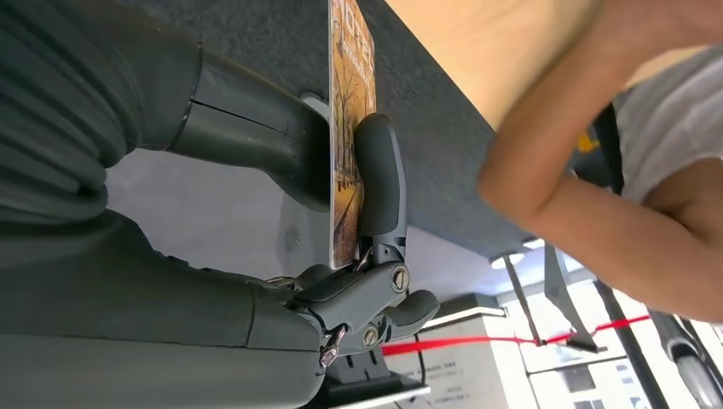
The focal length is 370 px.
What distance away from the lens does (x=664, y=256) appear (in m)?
0.421

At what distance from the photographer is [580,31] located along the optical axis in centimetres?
34.5

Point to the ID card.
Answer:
[349,128]

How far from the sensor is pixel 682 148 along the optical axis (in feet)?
1.584

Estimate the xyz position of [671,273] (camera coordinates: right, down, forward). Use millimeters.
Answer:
(361, 74, 421)

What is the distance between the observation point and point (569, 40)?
0.352 metres

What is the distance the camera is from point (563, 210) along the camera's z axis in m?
0.432

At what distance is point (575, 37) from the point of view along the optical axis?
35.1cm

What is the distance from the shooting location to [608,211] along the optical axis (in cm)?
42.9

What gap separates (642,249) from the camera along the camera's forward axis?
0.424 meters

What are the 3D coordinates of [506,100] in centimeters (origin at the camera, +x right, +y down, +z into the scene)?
(16.3, -12.1, 40.8)
